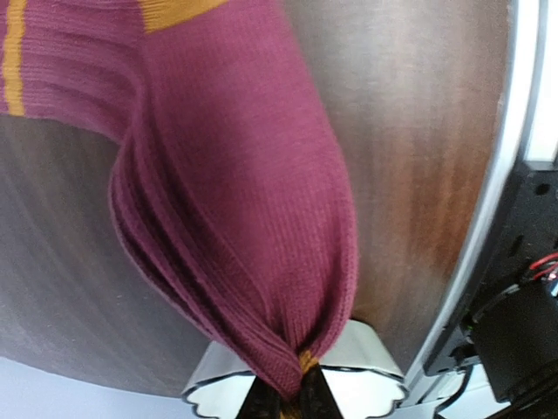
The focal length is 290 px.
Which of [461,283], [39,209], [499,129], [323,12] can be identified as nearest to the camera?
[323,12]

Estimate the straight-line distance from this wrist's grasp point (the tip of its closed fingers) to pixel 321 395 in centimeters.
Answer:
2.7

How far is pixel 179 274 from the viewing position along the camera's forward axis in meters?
0.107

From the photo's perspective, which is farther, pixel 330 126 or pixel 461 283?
pixel 461 283

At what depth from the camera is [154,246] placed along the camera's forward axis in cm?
10.8

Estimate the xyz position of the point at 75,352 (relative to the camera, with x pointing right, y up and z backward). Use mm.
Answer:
(-207, -130, -216)

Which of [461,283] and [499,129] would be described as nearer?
[499,129]

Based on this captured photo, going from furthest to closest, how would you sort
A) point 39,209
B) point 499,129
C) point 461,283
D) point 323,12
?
point 461,283, point 39,209, point 499,129, point 323,12

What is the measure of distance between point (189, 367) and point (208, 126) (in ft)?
0.654

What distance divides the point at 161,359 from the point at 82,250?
0.395ft

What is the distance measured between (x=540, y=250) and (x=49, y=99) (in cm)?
25.7

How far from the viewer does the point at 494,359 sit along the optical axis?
125mm

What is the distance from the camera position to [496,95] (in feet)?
0.295

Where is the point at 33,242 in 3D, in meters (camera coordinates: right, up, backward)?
(-0.154, -0.014, -0.133)

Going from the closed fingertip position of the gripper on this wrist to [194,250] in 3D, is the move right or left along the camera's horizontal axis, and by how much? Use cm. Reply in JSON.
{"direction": "left", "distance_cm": 3.6}

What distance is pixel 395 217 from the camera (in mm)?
125

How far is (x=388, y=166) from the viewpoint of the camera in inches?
4.34

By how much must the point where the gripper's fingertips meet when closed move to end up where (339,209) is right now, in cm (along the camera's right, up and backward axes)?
(1.9, 5.6, -1.7)

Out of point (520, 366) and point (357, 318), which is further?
point (357, 318)

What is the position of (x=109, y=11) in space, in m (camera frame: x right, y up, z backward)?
(-0.059, 0.069, -0.069)

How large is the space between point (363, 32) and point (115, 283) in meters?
0.175

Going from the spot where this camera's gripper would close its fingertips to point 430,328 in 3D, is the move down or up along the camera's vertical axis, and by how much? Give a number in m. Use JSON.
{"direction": "down", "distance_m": 0.025}

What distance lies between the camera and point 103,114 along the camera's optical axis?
0.093 meters

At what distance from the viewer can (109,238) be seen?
131 mm

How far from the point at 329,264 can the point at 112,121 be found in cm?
9.9

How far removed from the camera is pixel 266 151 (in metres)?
0.099

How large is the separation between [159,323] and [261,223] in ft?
0.398
